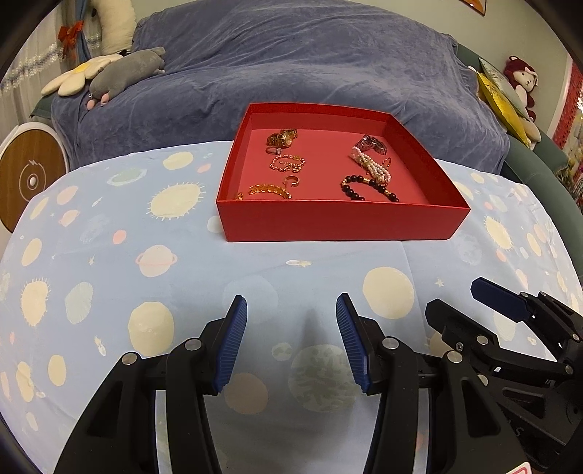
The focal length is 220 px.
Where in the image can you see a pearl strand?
[372,165]

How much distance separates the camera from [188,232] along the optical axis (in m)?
0.202

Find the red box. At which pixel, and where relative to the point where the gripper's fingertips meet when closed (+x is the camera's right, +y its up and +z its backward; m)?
(339, 222), offset (0.039, 0.053, -0.055)

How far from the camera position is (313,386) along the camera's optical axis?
0.430ft

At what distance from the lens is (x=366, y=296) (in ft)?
0.574

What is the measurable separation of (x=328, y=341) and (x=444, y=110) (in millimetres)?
995

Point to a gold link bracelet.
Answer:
(264, 189)

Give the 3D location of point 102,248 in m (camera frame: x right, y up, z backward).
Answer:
(-0.209, -0.003, -0.182)

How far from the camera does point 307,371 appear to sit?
13.7 cm

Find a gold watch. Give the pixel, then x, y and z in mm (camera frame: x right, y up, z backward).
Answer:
[282,138], at (-14, 149, -290)

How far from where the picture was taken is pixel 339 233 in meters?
0.198

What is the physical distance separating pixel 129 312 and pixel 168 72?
46.44 inches

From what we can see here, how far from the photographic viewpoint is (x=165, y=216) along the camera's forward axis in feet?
0.698

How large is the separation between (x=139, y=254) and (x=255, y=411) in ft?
0.565

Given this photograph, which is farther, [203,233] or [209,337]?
[203,233]

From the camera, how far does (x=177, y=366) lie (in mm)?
62

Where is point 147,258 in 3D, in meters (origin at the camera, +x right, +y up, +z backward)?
(-0.137, -0.012, -0.181)

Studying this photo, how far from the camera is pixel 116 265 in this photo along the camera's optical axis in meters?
0.172

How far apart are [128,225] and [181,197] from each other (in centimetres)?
7.1

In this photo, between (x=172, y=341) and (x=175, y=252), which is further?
(x=175, y=252)

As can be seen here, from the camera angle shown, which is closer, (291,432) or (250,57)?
(291,432)

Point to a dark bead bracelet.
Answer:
(368, 188)

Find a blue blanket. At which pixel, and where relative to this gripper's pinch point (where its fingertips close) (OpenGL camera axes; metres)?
(310, 66), offset (0.072, 0.776, -0.589)
